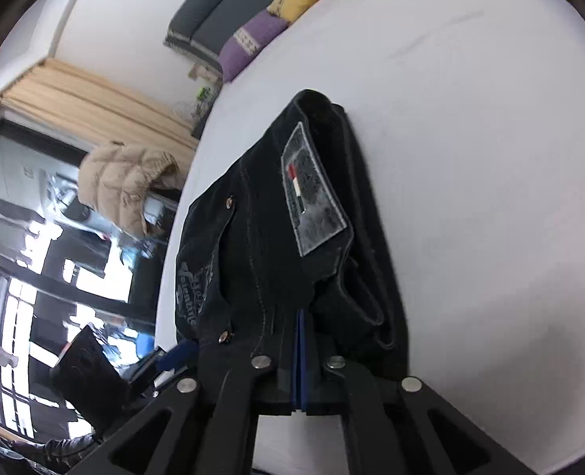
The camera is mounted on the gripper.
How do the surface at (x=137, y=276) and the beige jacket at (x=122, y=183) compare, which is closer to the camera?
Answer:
the beige jacket at (x=122, y=183)
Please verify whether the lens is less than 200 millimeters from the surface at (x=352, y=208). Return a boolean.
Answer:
true
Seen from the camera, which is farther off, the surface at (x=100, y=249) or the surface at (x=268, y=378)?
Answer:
the surface at (x=100, y=249)
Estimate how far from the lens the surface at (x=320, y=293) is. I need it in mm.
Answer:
118 millimeters
